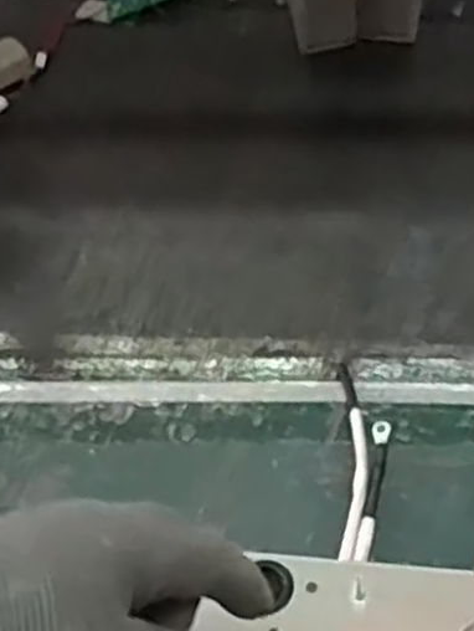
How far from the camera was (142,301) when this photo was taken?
75.4cm

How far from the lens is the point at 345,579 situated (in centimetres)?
44.3

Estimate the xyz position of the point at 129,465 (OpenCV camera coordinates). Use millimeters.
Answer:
(-77, 108, 650)

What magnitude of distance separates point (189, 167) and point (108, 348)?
208mm

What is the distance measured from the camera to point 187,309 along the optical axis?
2.449 ft

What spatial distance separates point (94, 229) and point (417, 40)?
40.9 centimetres

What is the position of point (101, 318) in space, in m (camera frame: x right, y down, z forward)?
(-0.110, 0.004, 0.748)

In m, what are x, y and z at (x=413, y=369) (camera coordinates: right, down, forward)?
(0.135, 0.041, 0.681)

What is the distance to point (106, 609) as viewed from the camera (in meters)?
0.292

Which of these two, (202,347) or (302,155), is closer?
(202,347)

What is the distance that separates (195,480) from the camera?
2.101 feet

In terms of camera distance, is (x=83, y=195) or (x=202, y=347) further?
(x=83, y=195)

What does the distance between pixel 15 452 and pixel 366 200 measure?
1.216 ft

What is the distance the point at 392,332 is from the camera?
0.713 m

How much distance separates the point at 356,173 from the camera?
2.752 ft

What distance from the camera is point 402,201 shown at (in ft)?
2.643

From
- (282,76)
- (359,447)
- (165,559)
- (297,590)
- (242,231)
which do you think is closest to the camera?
(165,559)

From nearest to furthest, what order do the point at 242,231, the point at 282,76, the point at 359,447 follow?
the point at 359,447, the point at 242,231, the point at 282,76

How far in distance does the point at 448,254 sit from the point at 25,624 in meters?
0.560

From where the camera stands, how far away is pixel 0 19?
1.005 m

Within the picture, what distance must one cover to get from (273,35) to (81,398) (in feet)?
1.608

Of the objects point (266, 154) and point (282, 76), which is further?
point (282, 76)

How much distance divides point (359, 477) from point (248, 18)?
0.607 m
